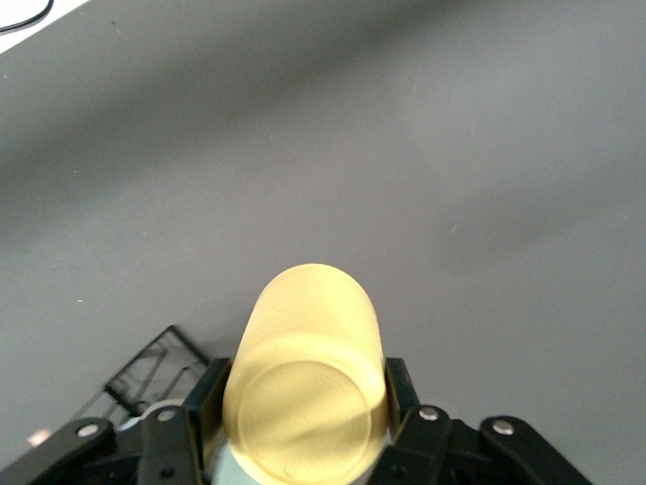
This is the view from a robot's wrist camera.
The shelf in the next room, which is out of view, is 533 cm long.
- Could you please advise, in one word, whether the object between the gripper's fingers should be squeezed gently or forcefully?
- Gently
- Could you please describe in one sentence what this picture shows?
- A black gripper holds a yellow cup-like object above a plain grey surface, with part of a black wire frame visible to the left.
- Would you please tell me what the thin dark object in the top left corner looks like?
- It looks like a piece of black cable.
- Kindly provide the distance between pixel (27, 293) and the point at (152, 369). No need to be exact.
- About 0.19 meters
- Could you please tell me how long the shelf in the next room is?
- The shelf is 533 cm long.
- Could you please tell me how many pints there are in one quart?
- Two pints
